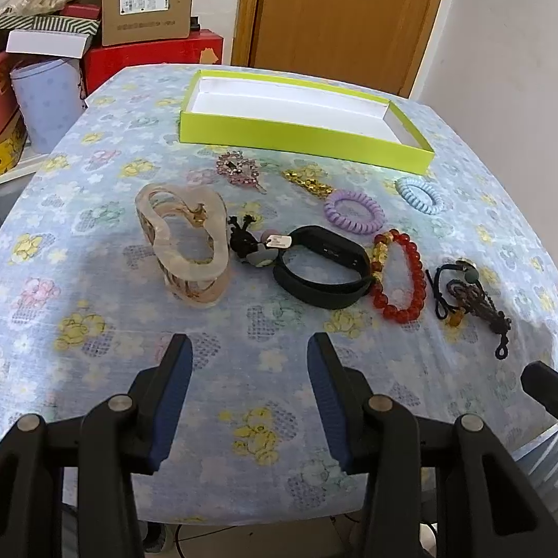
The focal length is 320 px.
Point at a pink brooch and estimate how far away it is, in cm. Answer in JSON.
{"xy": [237, 167], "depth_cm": 27.9}
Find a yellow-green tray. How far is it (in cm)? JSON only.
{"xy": [305, 137], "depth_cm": 29.8}
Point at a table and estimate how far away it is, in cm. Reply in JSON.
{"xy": [8, 233], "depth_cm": 20.0}
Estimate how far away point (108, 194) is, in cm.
23.9
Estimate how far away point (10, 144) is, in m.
0.62
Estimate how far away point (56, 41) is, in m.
0.52
